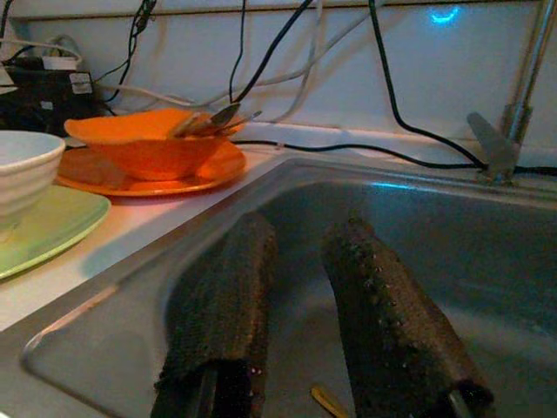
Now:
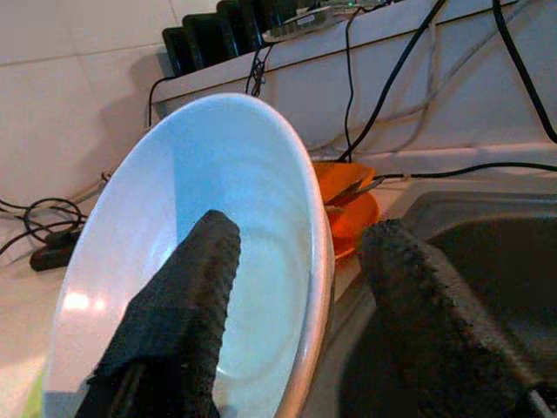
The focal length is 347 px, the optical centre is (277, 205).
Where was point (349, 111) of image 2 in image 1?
[236, 70]
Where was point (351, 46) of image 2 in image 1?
[246, 8]
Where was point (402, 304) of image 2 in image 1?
on the gripper
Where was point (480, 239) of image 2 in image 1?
[333, 200]
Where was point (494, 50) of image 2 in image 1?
[366, 43]
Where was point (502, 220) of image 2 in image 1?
[352, 186]
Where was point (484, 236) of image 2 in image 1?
[336, 198]
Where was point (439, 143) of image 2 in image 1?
[311, 120]
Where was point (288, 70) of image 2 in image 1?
[182, 19]
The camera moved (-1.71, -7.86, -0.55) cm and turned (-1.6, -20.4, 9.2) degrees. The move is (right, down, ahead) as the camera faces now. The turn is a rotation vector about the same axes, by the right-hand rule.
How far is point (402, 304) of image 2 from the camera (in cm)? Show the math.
Match in image 1: it moves with the camera, so can't triangulate
Depth ≈ 7.5 cm
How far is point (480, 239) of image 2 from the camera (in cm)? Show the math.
Match in image 1: (333, 200)
Lens distortion: small
Corrected for the turn = (333, 200) rotated by (1.6, 20.4, -9.2) degrees = (471, 168)
Parallax in y = 168 − 239 = -71 px
Pixels from centre = 168 − 205 = -37 px
Depth = (focal length × move down − pixels from centre × move ahead) ÷ parallax = (347 × (-7.86) − (-37) × (-0.55)) ÷ (-71) = (-2727.42 − 20.35) ÷ (-71) = -2747.77 ÷ (-71) = 38.7 cm
